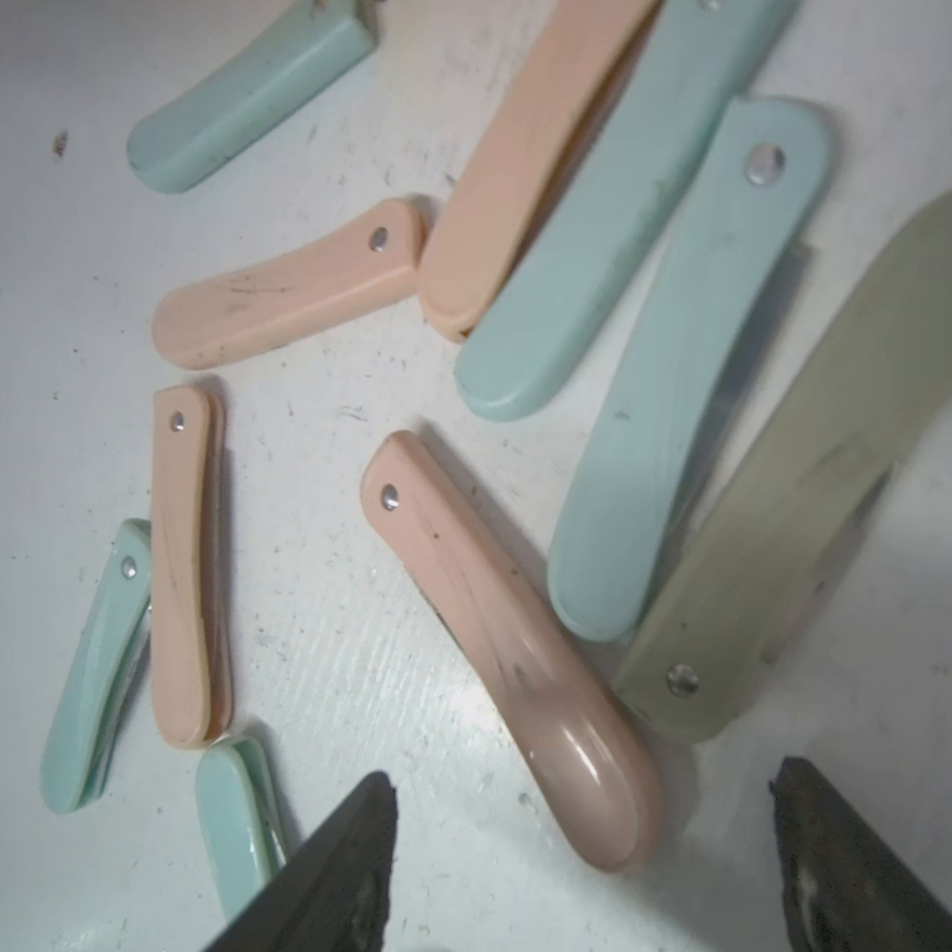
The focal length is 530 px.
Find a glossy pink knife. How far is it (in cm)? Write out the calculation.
Position in the image: (518, 658)
Endpoints: (477, 673), (559, 622)
Apparent size = √((559 - 477)² + (673 - 622)²) = 97 px
Real size ≈ 2.0 cm
Depth = focal length × real size / apparent size = 530 × 2.0 / 97 = 10.9 cm
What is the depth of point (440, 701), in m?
0.120
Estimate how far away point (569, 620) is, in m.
0.102
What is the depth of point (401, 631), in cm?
12.7
